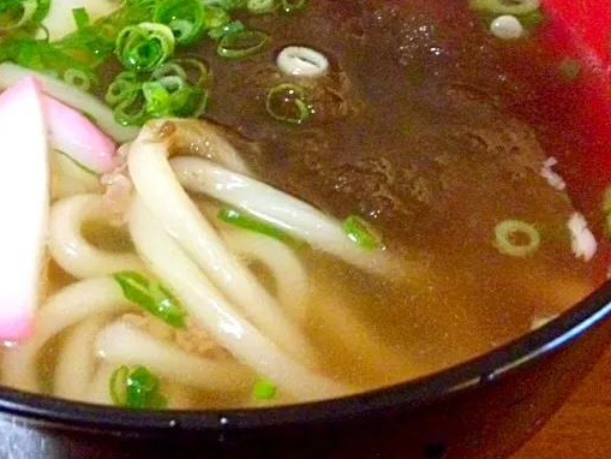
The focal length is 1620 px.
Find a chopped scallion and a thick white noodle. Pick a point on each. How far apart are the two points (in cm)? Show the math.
Chopped scallion: pixel (151, 297), depth ~ 28.9 cm
Thick white noodle: pixel (204, 236), depth ~ 29.4 cm
Gap across the image ~ 1.4 cm
Depth gap = 29.4 - 28.9 = 0.5 cm
Straight-line distance = sqrt(gap across the image**2 + depth gap**2) = sqrt(1.4**2 + 0.5**2) = 1.5 cm
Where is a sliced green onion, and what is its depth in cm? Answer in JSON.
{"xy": [505, 0], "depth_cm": 35.0}
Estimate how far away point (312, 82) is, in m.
0.333
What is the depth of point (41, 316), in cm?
28.5
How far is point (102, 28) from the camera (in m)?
0.339
